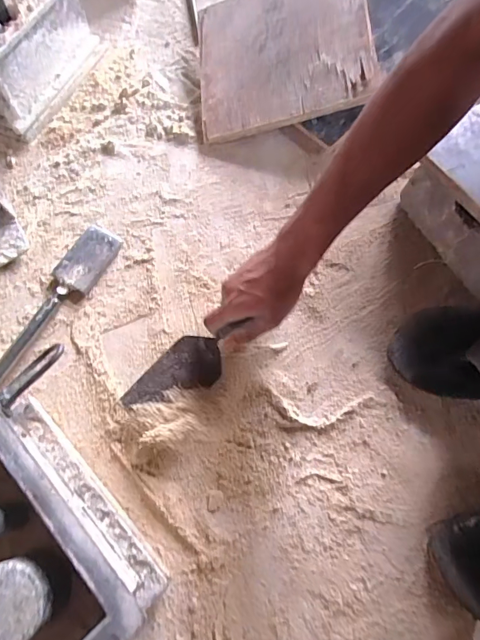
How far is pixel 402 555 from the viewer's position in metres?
0.461

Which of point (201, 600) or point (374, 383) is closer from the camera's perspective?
point (201, 600)

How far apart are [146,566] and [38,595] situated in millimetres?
122

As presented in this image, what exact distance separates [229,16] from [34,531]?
2.481ft

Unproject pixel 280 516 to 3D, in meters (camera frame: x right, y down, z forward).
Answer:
(0.040, 0.209, 0.461)

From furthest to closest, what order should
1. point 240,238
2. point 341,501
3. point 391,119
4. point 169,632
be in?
1. point 240,238
2. point 341,501
3. point 169,632
4. point 391,119

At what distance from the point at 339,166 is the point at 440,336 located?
9.42 inches

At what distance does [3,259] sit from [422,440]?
563mm

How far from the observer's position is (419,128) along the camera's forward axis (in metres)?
0.386

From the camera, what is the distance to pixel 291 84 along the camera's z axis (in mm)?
603

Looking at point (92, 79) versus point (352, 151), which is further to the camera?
point (92, 79)

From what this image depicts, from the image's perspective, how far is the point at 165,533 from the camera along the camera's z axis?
44.7 centimetres

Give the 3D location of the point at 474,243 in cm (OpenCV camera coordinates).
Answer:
(26.1, -8.8, 50.6)

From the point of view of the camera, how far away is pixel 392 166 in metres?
0.408

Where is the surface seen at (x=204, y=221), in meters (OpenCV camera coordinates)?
(-0.053, -0.139, 0.586)

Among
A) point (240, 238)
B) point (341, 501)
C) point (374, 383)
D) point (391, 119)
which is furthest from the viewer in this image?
point (240, 238)

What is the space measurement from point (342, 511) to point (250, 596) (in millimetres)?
128

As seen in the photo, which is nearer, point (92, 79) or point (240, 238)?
point (240, 238)

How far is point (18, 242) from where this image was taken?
0.537 metres

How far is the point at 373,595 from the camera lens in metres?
0.445

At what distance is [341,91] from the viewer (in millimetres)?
586

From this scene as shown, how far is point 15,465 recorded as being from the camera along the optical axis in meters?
0.343

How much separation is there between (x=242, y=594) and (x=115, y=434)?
0.681 feet
